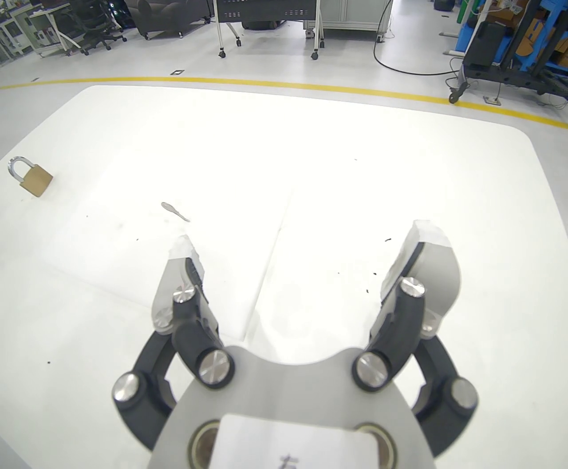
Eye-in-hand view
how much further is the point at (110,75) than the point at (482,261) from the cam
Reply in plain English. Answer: Roughly 2407 mm farther from the camera.
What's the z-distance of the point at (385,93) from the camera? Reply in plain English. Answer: Roughly 1686 mm.
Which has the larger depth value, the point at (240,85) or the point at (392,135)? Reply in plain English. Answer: Farther: the point at (240,85)
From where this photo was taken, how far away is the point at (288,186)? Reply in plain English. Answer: The camera is 293 mm from the point at (288,186).
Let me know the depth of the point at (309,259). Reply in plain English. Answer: Around 237 mm.
